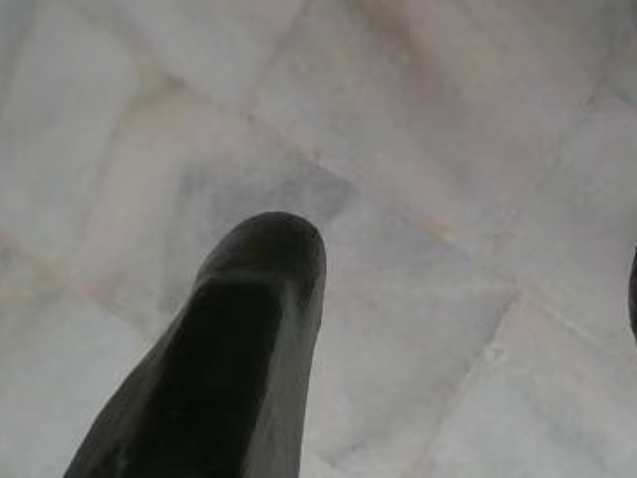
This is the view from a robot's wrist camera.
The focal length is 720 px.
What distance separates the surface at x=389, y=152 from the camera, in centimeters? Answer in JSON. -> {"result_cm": 66}
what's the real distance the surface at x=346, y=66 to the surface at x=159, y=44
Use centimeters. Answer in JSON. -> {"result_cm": 20}
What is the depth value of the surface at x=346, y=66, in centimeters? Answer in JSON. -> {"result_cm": 67}
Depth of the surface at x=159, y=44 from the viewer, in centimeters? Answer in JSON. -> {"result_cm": 74}
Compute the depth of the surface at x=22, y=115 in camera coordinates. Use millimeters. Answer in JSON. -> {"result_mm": 830}
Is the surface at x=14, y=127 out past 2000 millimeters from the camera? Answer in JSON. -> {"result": false}
